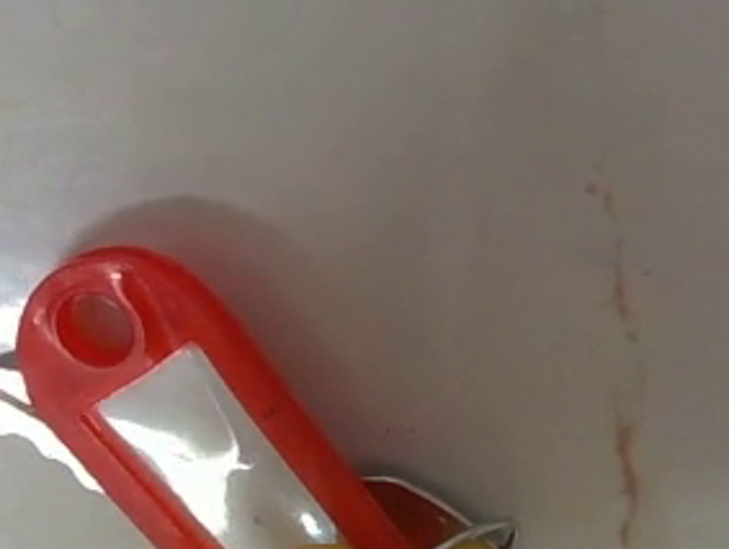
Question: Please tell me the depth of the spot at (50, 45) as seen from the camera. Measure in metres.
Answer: 0.083 m.

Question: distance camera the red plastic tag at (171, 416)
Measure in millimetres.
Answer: 92 mm.

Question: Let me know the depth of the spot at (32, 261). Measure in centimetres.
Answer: 9.1 cm.

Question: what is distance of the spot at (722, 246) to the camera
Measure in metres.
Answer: 0.088 m.

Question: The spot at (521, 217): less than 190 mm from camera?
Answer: Yes.

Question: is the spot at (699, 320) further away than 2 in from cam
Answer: Yes.

